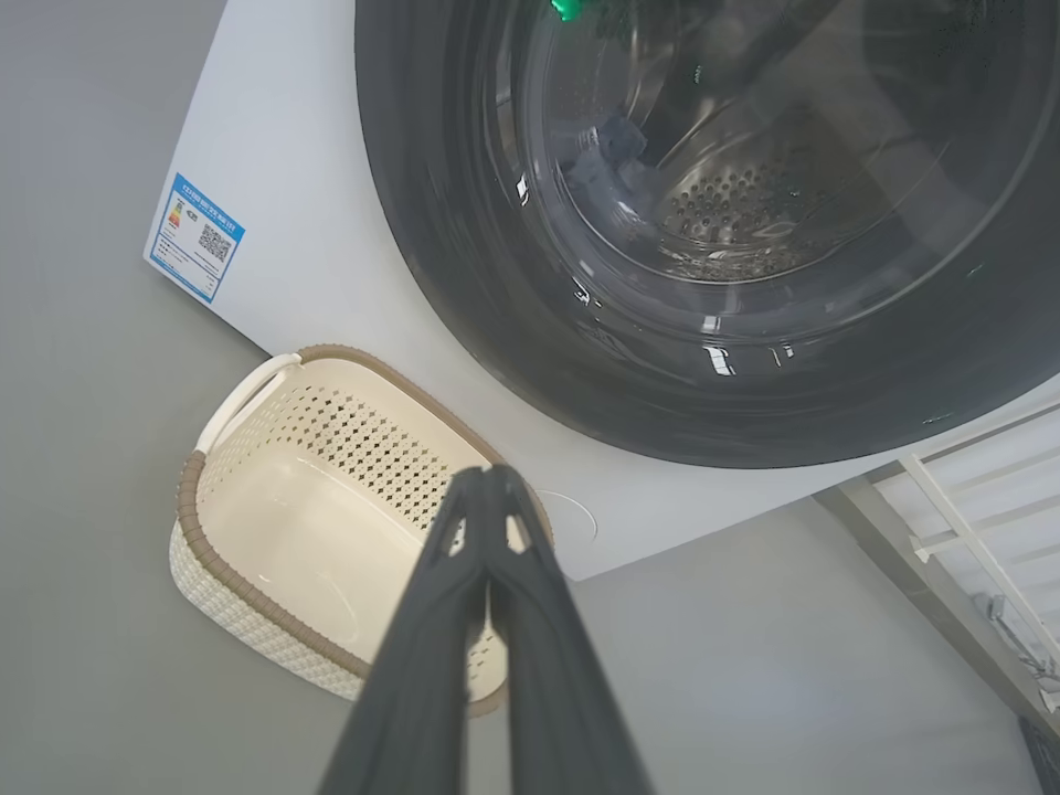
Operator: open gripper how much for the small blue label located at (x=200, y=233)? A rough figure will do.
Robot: roughly 7 cm
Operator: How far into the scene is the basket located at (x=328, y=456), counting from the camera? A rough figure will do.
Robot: roughly 51 cm
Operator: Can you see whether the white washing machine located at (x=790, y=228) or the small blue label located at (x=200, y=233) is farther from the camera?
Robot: the small blue label
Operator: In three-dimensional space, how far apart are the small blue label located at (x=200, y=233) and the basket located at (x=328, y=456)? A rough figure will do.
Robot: roughly 22 cm
